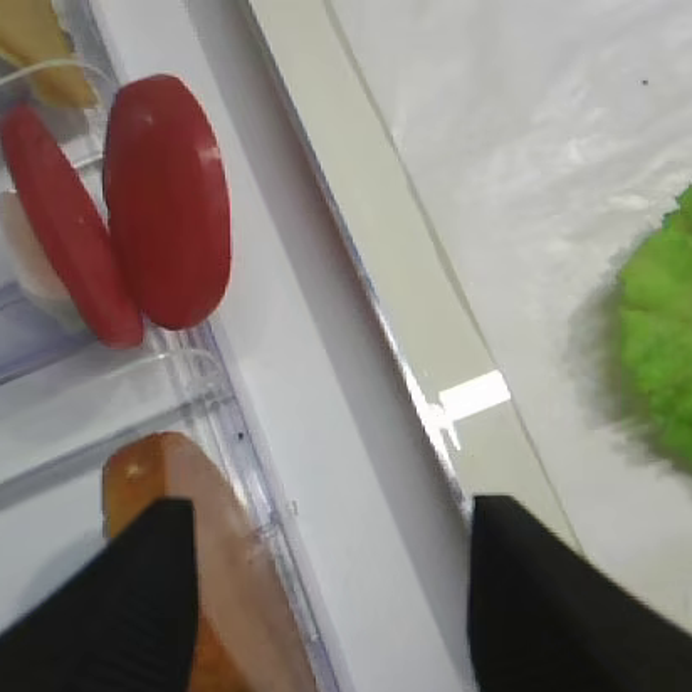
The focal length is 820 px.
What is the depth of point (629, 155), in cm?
30.4
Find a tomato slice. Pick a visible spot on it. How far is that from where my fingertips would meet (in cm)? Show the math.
Where the fingertips would meet: at (335, 555), depth ≈ 12.1 cm
Tomato slice: at (59, 205), depth ≈ 24.1 cm
Ahead = object depth − fingertip depth = 24.1 − 12.1 = 12.0 cm
Right of the fingertips ≈ -7.9 cm
Down from the fingertips ≈ -7.5 cm
Straight-line distance = √(ahead² + right² + down²) = √(12.0² + (-7.9)² + (-7.5)²) = 16.2 cm
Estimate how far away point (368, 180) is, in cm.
31.2
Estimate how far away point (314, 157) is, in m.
0.317
